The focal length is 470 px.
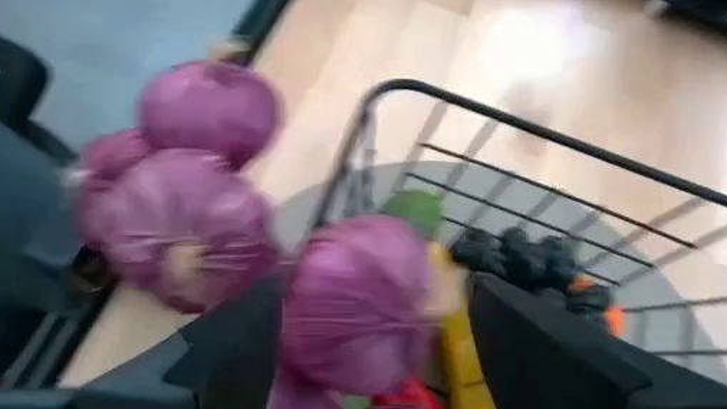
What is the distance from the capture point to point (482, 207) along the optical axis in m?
0.338

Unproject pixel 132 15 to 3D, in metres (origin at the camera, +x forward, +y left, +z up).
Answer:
(1.386, 0.704, 0.578)

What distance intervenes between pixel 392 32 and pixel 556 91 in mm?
145

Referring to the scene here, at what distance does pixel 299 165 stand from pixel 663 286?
27.2 cm

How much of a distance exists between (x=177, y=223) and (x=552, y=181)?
0.316 meters

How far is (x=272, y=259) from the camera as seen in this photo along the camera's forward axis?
0.122 metres

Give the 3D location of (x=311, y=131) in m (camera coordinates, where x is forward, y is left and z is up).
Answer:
(0.349, 0.040, 0.055)

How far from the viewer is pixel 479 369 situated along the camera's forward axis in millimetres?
246

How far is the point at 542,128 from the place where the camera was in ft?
0.725

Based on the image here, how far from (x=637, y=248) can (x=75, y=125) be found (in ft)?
4.328

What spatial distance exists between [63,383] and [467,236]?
0.249 meters

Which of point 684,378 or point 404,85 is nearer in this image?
point 684,378

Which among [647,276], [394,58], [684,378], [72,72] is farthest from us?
[72,72]

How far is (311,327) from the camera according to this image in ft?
0.310

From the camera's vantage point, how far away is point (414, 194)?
276 mm

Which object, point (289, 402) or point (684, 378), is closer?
point (684, 378)

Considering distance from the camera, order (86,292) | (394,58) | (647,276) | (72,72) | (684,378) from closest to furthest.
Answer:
1. (684,378)
2. (86,292)
3. (647,276)
4. (394,58)
5. (72,72)

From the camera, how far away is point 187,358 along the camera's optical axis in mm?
66

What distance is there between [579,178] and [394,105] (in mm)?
153

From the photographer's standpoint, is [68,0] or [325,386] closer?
[325,386]

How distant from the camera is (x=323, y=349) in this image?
0.308ft

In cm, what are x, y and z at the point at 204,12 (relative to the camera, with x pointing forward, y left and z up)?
(143.8, 49.7, 60.0)

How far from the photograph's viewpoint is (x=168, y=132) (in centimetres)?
13.2
